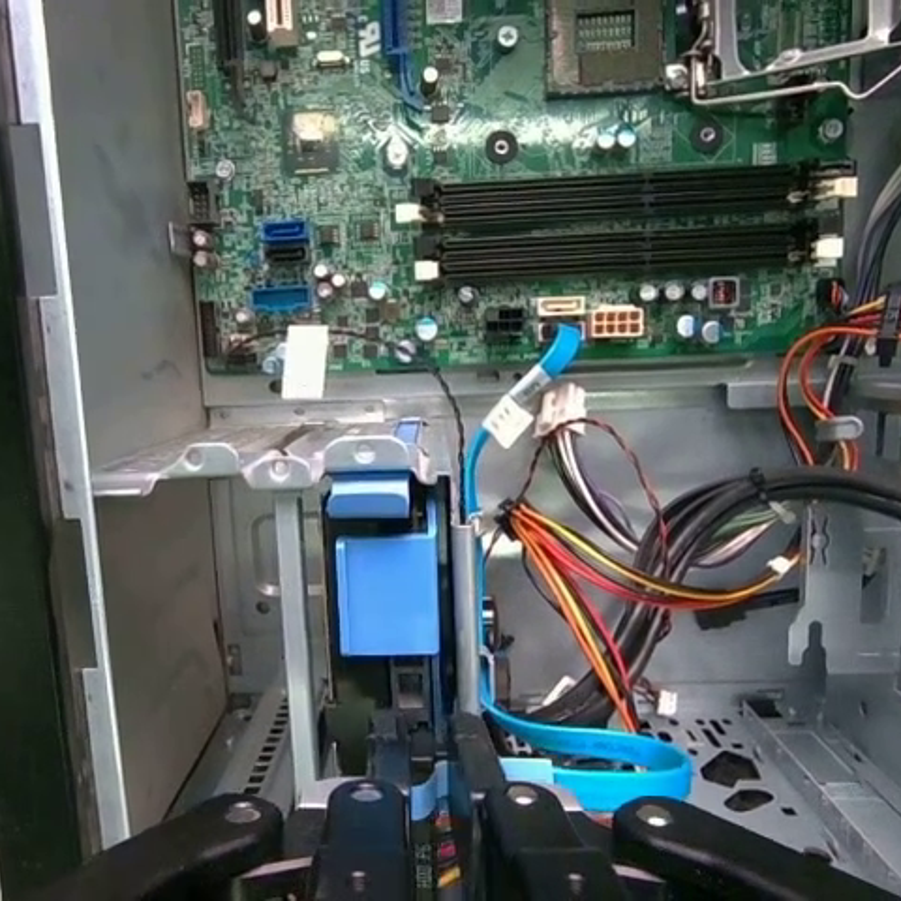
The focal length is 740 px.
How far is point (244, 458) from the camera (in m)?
0.156
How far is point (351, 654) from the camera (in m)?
0.160
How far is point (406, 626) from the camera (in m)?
0.158
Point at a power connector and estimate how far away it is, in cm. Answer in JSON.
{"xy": [562, 404], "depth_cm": 28.6}
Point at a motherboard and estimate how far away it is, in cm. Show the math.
Pixel: (445, 179)
Edge pixels: (189, 187), (849, 169)
Apparent size = √((849 − 189)² + (187 − 169)²) = 660 px
True size ≈ 23.6 cm
Depth = focal length × true size / apparent size = 740 × 23.6 / 660 = 26.5 cm
